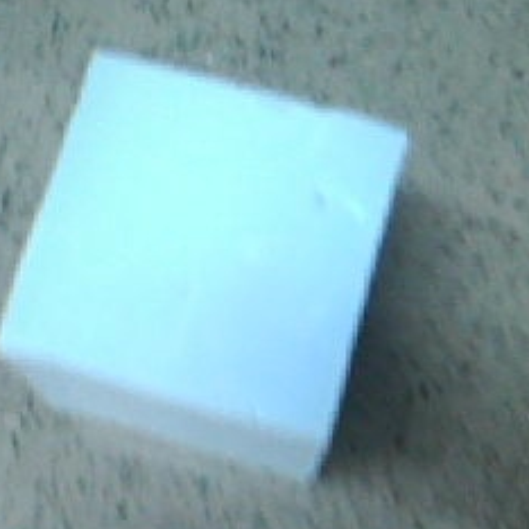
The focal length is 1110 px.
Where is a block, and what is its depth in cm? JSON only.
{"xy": [191, 285], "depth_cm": 19.9}
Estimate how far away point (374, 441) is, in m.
0.25
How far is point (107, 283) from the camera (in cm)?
19.9
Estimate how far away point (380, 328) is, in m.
0.26
